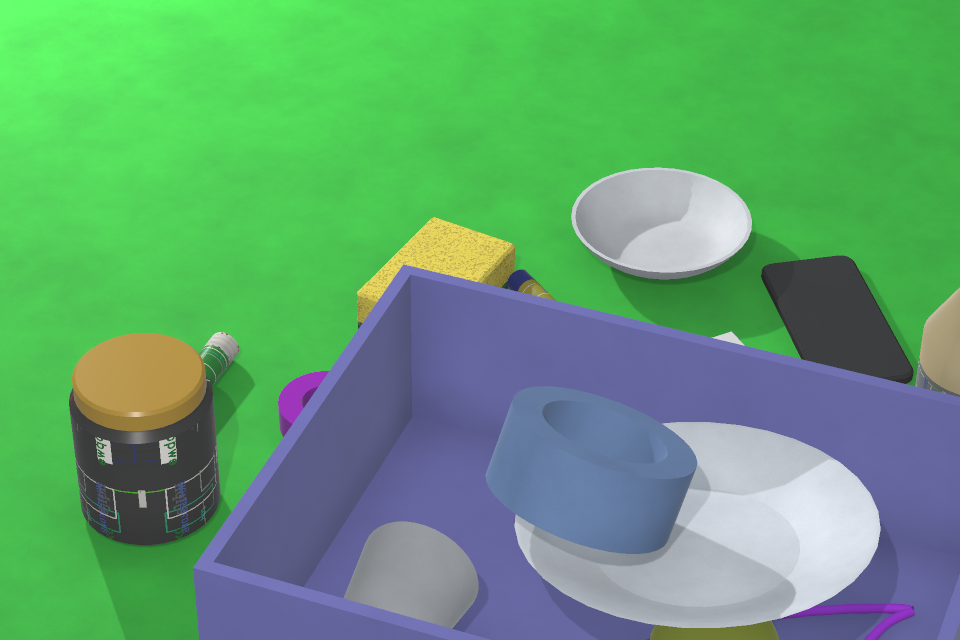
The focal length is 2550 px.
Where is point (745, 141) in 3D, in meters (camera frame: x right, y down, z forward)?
(0.203, -0.136, 1.943)

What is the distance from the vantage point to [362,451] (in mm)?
1596

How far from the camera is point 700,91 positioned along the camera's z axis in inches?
78.67

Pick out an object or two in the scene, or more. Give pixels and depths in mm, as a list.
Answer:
- plate (729, 538): 1476 mm

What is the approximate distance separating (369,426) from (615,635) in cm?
20.9

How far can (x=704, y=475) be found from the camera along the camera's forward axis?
1528 millimetres

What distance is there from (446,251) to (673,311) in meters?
0.16

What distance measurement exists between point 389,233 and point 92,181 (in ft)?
0.76

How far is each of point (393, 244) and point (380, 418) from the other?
0.25m

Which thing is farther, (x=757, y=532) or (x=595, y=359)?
(x=595, y=359)

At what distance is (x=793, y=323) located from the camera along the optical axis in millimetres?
1751

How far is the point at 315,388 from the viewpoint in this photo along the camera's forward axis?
1.68 m

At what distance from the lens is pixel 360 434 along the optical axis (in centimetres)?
158.4

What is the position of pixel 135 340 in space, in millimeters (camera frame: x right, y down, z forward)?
(-212, 13, 1570)

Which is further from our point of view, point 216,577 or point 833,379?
point 833,379

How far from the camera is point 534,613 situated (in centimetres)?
153.2

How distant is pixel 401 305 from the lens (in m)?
1.60
